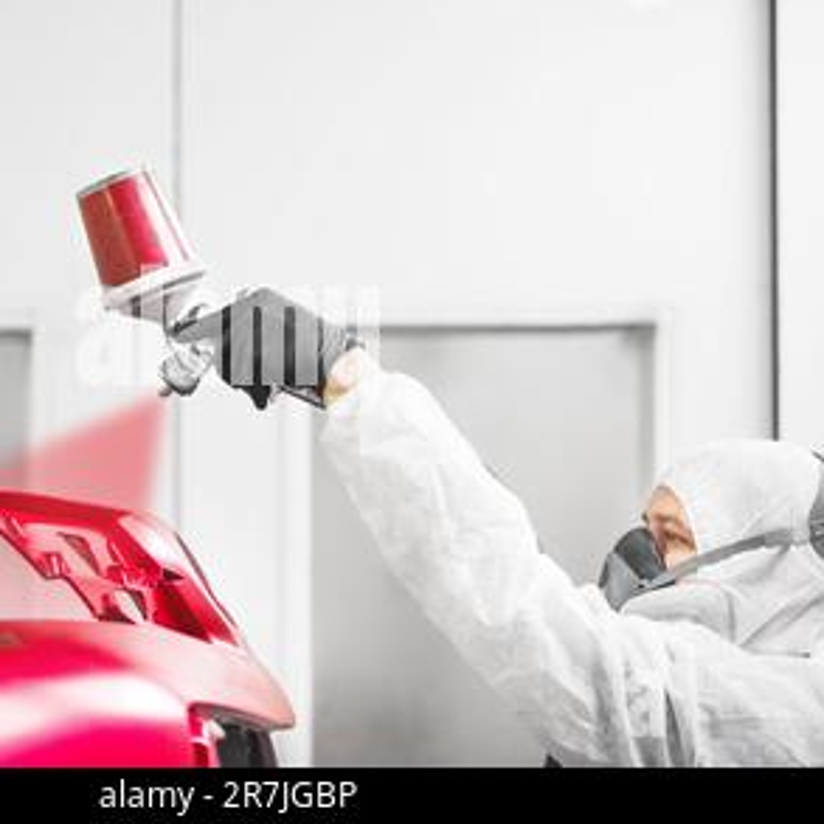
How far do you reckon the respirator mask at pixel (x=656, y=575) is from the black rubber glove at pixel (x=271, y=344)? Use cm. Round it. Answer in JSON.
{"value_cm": 47}

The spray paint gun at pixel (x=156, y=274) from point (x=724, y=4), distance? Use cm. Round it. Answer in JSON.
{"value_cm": 76}

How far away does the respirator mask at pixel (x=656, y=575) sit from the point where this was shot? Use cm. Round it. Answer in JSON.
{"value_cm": 196}

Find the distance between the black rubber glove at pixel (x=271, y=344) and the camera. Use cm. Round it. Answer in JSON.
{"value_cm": 185}

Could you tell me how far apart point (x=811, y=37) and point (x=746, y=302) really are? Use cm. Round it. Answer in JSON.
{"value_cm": 31}

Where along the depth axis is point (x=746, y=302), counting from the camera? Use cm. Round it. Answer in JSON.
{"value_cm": 216}

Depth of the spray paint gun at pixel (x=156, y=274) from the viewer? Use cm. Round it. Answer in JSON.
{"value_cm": 188}

